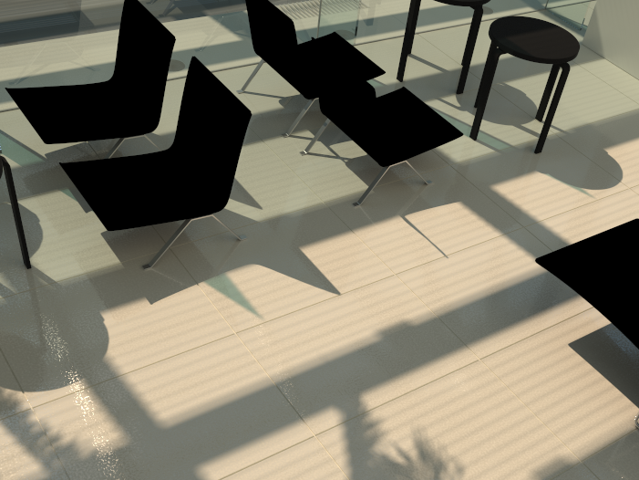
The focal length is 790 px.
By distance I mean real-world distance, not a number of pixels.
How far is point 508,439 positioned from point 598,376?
0.80 m

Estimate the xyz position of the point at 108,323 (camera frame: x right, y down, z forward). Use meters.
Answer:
(-1.16, 0.46, 4.41)

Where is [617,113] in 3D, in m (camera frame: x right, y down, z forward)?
(2.58, -1.08, 7.00)

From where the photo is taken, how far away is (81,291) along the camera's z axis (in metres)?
4.58

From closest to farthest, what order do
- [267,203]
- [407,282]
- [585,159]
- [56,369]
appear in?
[56,369], [407,282], [267,203], [585,159]

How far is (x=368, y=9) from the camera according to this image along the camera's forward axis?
7263 millimetres

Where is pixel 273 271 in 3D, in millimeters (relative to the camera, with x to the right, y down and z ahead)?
(-277, 196, 4894)

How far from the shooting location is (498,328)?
4706 mm

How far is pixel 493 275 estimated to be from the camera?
5.09 metres

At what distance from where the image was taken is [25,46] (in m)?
5.77

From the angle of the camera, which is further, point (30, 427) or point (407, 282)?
point (407, 282)

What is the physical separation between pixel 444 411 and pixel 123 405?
5.46ft

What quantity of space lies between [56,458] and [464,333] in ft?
7.69

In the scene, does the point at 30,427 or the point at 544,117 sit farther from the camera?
the point at 544,117

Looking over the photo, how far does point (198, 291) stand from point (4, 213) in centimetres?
136

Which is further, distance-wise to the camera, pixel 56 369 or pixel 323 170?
pixel 323 170

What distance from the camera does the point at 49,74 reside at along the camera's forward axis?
19.6ft

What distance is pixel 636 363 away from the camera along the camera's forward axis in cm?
459

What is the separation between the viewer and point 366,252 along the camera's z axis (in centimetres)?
514

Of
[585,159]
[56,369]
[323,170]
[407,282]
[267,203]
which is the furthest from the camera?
[585,159]

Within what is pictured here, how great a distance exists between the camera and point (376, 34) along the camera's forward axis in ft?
24.5

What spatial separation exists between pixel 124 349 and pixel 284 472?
1.15 meters

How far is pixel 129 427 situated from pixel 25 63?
10.1 feet
